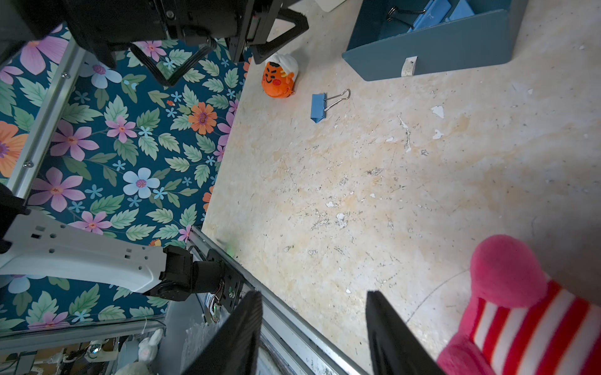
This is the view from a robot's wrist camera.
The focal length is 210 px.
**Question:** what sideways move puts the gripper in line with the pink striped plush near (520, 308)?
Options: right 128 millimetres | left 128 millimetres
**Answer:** right 128 millimetres

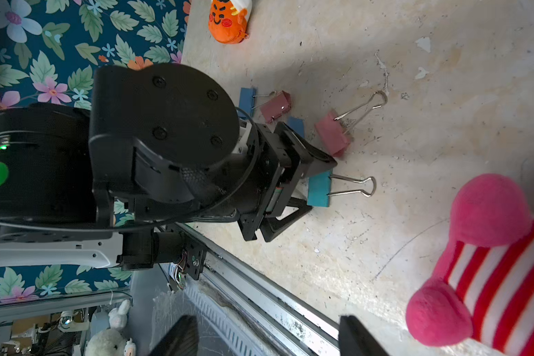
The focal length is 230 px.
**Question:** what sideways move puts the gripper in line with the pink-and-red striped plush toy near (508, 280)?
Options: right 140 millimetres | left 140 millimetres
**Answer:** right 140 millimetres

